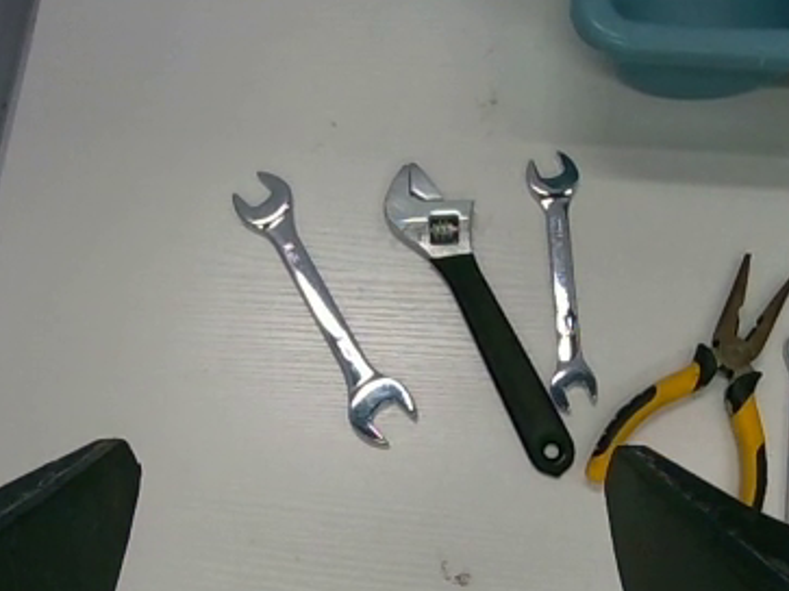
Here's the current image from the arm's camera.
[request] Moving left or right — which one takes the gripper away from the open-ended spanner at [550, 192]?
[reply] Left
[request] Straight-line from the fingertips, is the small spanner at [372, 392] at most 0.7 m away? (yes/no)
[reply] Yes
[request] If the robot picked up the small spanner at [372, 392] and carried it over to the open-ended spanner at [550, 192], would it move up or down in the image?
[reply] Up
